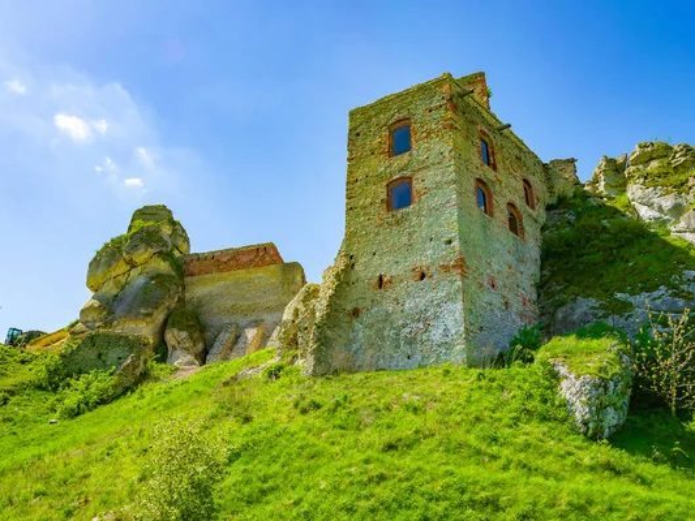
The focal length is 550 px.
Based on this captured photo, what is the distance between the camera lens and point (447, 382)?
15.8 meters

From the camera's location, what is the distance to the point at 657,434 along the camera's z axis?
13.2 meters

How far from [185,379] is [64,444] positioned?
680cm

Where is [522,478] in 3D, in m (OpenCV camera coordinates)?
(3.53, 4.41, 11.16)

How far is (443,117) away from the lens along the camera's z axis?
2099cm

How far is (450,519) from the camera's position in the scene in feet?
33.4

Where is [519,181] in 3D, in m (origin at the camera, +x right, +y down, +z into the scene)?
(7.57, -3.47, 24.33)

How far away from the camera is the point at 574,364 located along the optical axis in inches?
571

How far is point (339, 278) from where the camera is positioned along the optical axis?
2035 cm

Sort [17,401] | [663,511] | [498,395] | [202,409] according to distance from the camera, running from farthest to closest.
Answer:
1. [17,401]
2. [202,409]
3. [498,395]
4. [663,511]

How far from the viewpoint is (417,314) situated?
730 inches

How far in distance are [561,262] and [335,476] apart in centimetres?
1522

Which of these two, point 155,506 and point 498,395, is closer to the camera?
point 155,506

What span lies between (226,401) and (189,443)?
6911mm

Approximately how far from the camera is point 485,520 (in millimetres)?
10071

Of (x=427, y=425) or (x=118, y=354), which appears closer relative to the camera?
(x=427, y=425)

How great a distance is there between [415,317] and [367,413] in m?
4.75

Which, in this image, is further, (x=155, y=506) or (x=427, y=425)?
(x=427, y=425)

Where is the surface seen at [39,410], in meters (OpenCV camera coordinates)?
(-12.63, 6.19, 22.82)

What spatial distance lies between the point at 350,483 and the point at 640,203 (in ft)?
63.7

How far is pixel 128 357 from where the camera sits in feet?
85.3

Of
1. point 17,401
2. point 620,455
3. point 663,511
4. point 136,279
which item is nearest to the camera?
point 663,511

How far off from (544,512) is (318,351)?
9.98m
